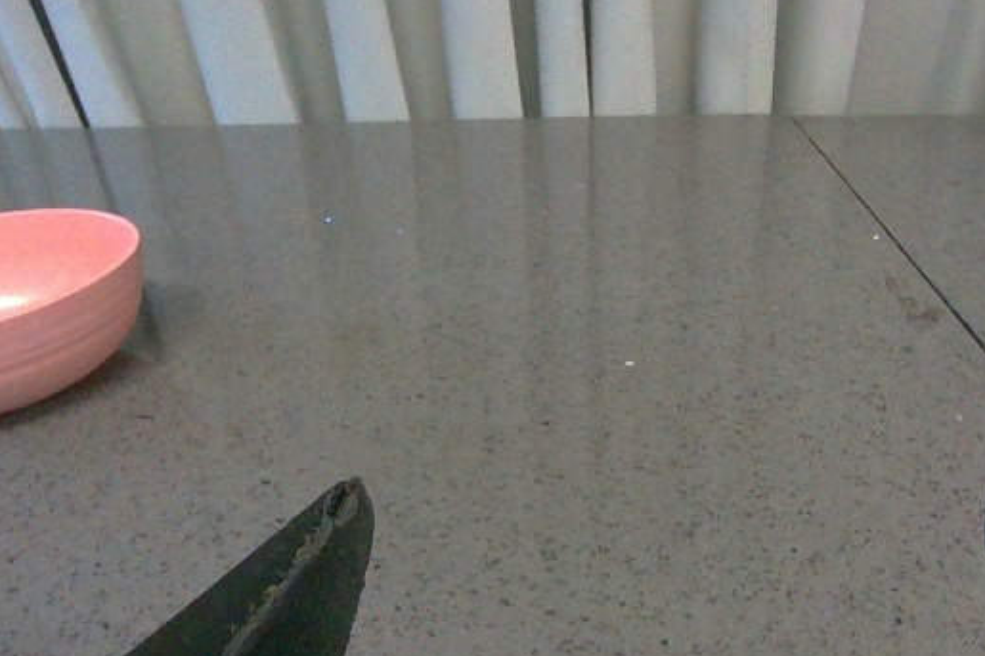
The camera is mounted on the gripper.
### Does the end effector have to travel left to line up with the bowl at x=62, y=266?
yes

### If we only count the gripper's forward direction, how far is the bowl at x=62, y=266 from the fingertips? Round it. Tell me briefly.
Approx. 27 centimeters.

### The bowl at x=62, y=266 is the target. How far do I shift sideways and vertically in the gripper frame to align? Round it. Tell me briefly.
Go 28 centimeters to the left and 10 centimeters down.

